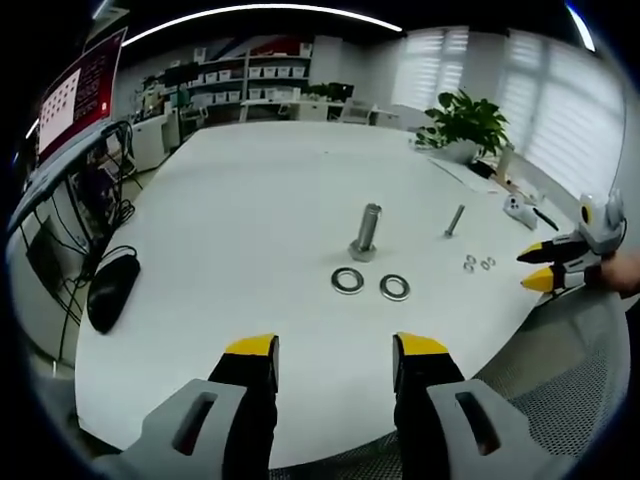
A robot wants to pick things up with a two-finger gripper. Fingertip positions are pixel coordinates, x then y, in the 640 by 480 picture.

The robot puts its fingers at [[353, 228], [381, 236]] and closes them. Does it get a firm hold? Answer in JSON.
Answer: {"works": true}

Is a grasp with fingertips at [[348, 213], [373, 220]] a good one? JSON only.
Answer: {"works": false, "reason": "slips"}

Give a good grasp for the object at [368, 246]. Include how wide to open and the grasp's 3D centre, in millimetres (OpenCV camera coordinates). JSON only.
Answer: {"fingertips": [[354, 226], [381, 234]], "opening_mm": 33, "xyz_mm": [41, -15, 240]}

